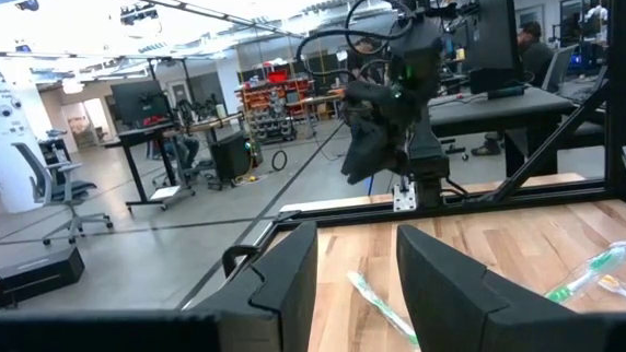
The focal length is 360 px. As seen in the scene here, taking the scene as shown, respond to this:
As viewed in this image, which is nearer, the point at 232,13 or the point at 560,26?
the point at 560,26

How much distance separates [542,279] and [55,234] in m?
3.806

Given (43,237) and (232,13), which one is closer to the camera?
(43,237)

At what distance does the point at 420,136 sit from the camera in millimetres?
613

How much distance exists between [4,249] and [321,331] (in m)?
3.740

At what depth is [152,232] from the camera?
287.0 cm

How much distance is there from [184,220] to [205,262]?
82.3 centimetres

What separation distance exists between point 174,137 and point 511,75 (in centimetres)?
325.4

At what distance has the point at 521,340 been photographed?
4.8cm

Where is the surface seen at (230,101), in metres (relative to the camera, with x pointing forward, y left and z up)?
(4.834, 1.115, 1.015)

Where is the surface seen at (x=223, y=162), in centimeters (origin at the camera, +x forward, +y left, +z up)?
(368.1, 91.5, 14.1)

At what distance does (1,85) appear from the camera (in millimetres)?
3503

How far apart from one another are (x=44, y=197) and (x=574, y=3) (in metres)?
5.417

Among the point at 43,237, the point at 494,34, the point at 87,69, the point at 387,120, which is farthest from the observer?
the point at 87,69

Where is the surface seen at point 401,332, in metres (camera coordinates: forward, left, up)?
(0.390, -0.098, -0.175)

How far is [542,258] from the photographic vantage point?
45.2 cm

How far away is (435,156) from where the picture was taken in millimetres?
581

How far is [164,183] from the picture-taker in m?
3.803

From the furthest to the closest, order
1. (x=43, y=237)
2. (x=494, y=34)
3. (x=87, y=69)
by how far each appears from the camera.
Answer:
1. (x=87, y=69)
2. (x=43, y=237)
3. (x=494, y=34)

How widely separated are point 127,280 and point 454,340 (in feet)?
8.463

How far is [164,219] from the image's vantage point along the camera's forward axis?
3063 mm

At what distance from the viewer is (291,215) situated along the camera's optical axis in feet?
2.342

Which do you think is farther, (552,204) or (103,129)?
(103,129)
